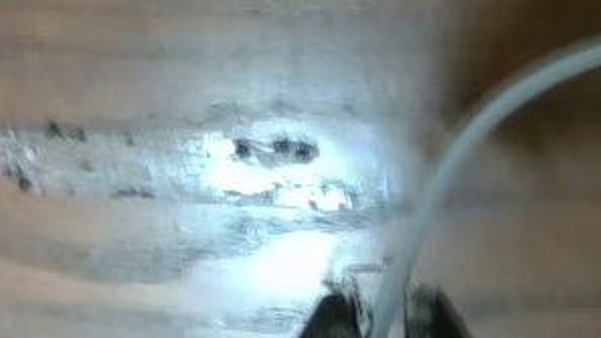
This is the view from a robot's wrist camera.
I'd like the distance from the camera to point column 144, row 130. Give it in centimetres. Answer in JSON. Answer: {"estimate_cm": 13.8}
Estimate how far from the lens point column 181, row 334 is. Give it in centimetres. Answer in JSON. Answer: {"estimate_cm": 16.3}
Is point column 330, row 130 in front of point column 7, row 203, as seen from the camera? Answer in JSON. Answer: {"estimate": true}
